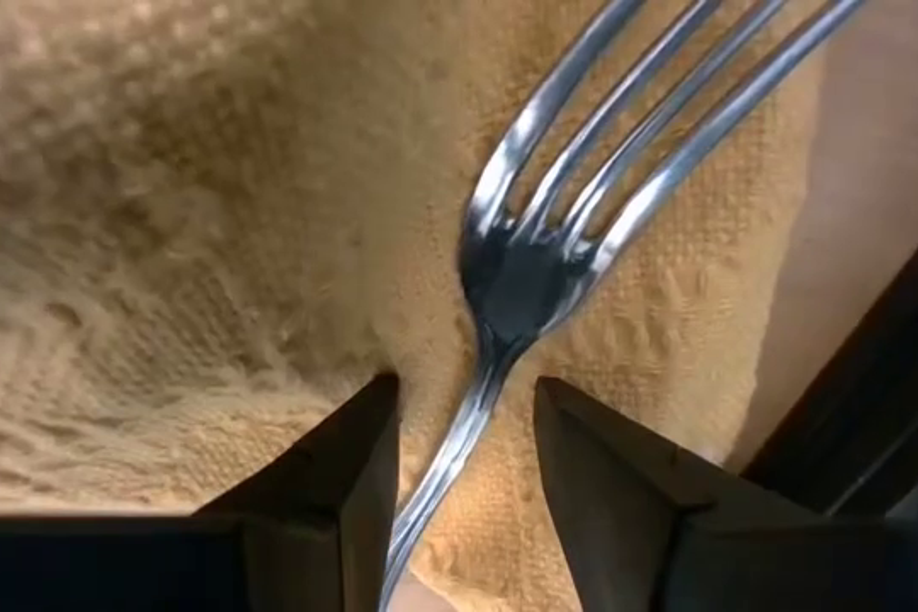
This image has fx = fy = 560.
> Check whether the fork @ [519, 289] sits less than 0.01 meters away from the jaw tips. Yes or no?
No.
